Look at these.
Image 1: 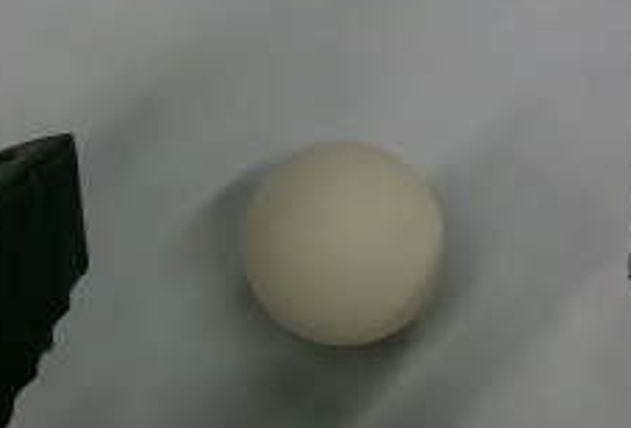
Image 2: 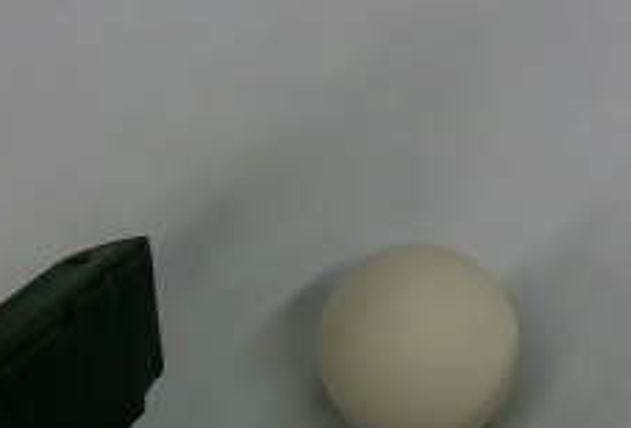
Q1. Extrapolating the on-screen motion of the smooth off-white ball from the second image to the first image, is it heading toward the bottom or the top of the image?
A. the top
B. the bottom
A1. A. the top

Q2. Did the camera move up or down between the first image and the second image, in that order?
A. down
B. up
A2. B. up

